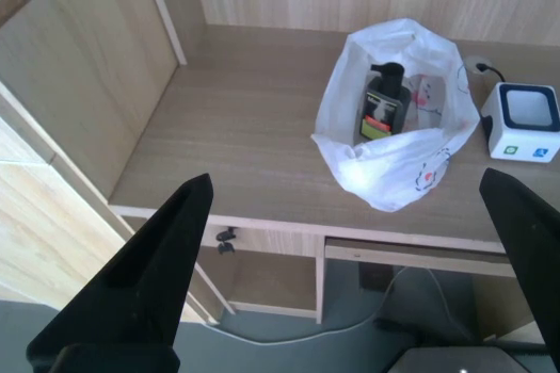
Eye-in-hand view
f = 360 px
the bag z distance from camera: 43.6 cm
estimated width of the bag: 22.0 cm
